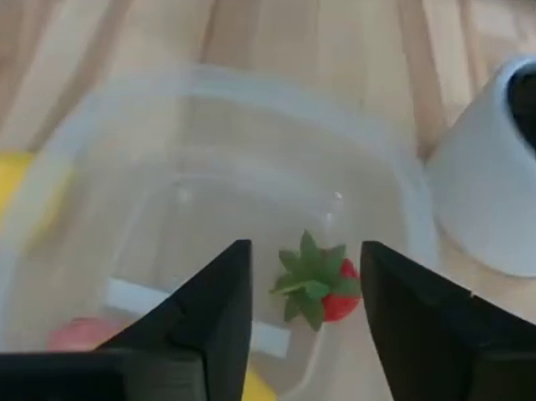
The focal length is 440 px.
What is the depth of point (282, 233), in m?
0.224
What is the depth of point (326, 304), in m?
0.178
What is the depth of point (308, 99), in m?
0.220
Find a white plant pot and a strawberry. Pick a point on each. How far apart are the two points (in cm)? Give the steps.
White plant pot: pixel (528, 224), depth ≈ 19.9 cm
Strawberry: pixel (319, 285), depth ≈ 17.7 cm
Difference in the image plane ≈ 10.1 cm
Depth difference = 19.9 − 17.7 = 2.2 cm
Distance = √(difference in the image plane² + depth difference²) = √(10.1² + 2.2²) = 10.3 cm
